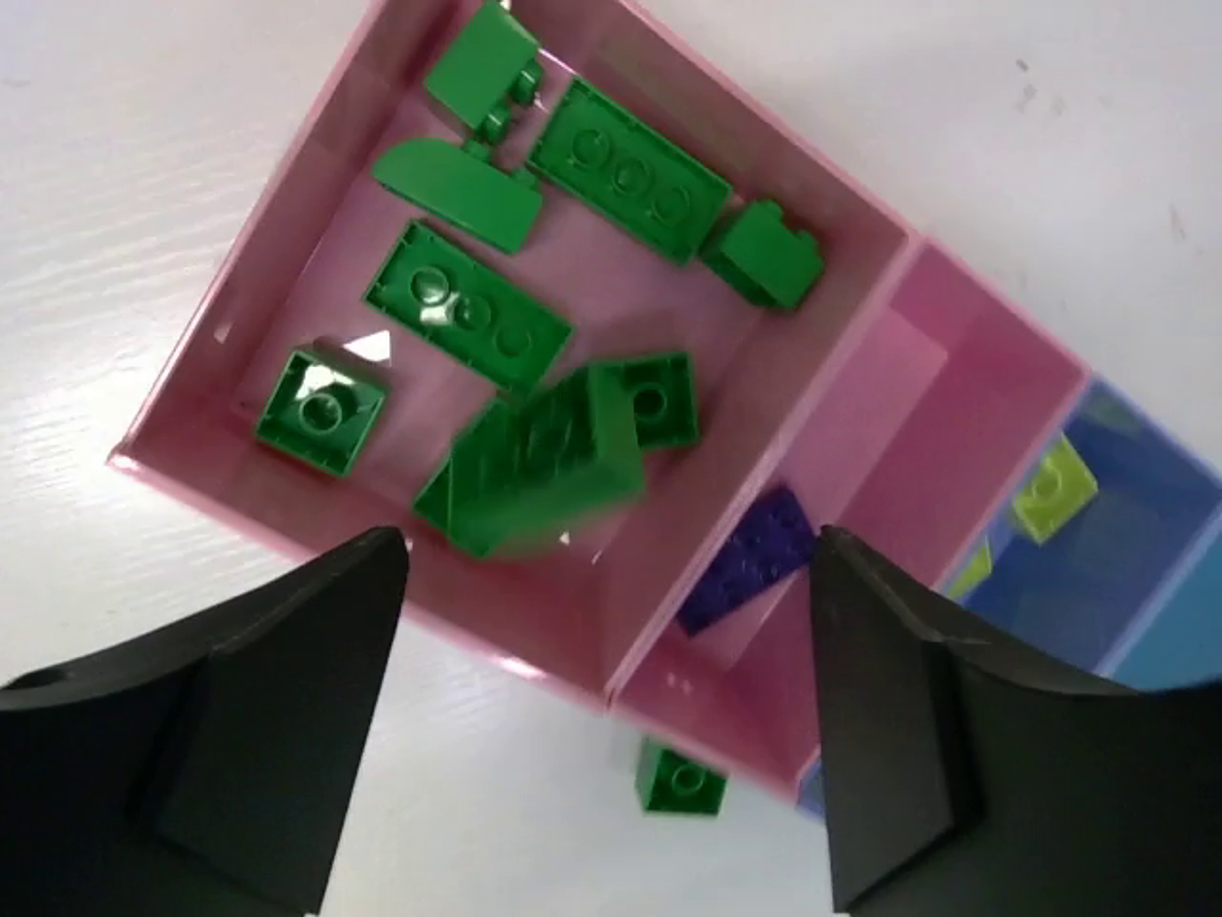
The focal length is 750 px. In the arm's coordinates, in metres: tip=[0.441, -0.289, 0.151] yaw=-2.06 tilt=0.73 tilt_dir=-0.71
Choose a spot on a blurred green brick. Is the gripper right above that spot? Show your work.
Blurred green brick: pixel (535, 459)
Spot straight below the gripper: (541, 476)
Gap right in the image ≈ -0.001 m
Gap up in the image ≈ 0.004 m
Image right, in the arm's axes = (cos(yaw), sin(yaw)) = (cos(-2.06), sin(-2.06)) = (-0.470, -0.883)
Image up, in the arm's axes = (-sin(yaw), cos(yaw)) = (0.883, -0.470)
Move = gap right × image right + gap up × image up = -0.001 × (-0.470, -0.883) + 0.004 × (0.883, -0.470) = (0.004, -0.001) m
New position = tip + move = (0.441, -0.289) + (0.004, -0.001) = (0.445, -0.290) m
Length of the move = √(0.004² + (-0.001)²) = 0.004 m
Lined up (within 0.02 m)? 0.004 < 0.02, so yes
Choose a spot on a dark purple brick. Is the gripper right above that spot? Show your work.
Dark purple brick: pixel (755, 554)
Spot straight below the gripper: (541, 476)
Gap right in the image ≈ 0.085 m
Gap up in the image ≈ -0.040 m
Image right, in the arm's axes = (cos(yaw), sin(yaw)) = (cos(-2.06), sin(-2.06)) = (-0.470, -0.883)
Image up, in the arm's axes = (-sin(yaw), cos(yaw)) = (0.883, -0.470)
Move = gap right × image right + gap up × image up = 0.085 × (-0.470, -0.883) + (-0.040) × (0.883, -0.470) = (-0.075, -0.056) m
New position = tip + move = (0.441, -0.289) + (-0.075, -0.056) = (0.366, -0.345) m
Length of the move = √((-0.075)² + (-0.056)²) = 0.094 m
Lined up (within 0.02 m)? 0.094 ≥ 0.02, so no
